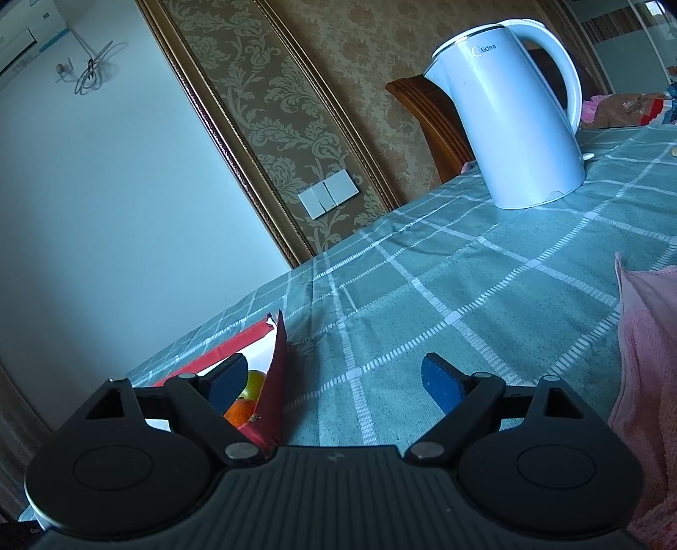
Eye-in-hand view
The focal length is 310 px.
Q1. Pixel (320, 205) is how far from the camera (cm)?
A1. about 94.1 cm

Q2. In this picture, how far from the camera is pixel (166, 118) (cm)?
A2. about 82.3 cm

Q3. camera to pixel (456, 72) distance pls
[cm]
A3. about 30.4 cm

Q4. Distance of pixel (77, 158) from the lens (cm)?
A4. about 75.1 cm

Q5. Tell me how far into the scene pixel (143, 143) sits, measured from the camera. [cm]
A5. about 81.8 cm

Q6. Compute the depth of pixel (326, 359) in camera coordinates. [cm]
A6. about 29.1 cm

Q7. In three-dimensional space, how far apart are pixel (456, 72) and pixel (166, 118) (cm)?
A7. about 91.3 cm

